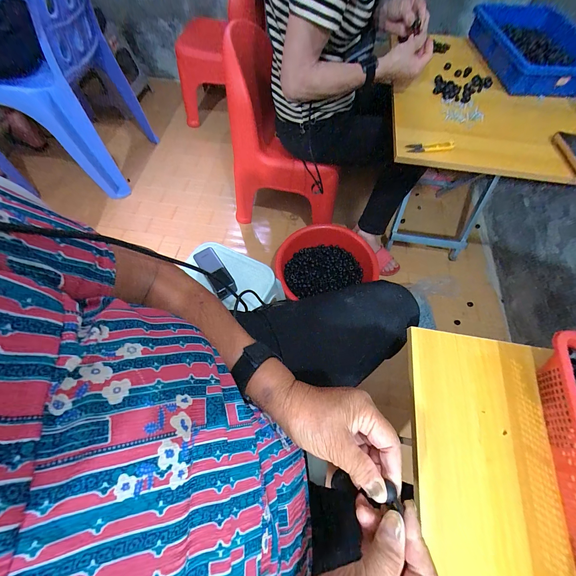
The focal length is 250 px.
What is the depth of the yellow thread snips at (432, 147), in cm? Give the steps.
Endpoints: (406, 149), (454, 146)
Real size ≈ 10.6 cm
Size in the image = √((454 - 406)² + (149 - 146)²) = 48 px
Distance from the camera = focal length · real size / size in the image = 250 · 10.6 / 48 = 55.2 cm
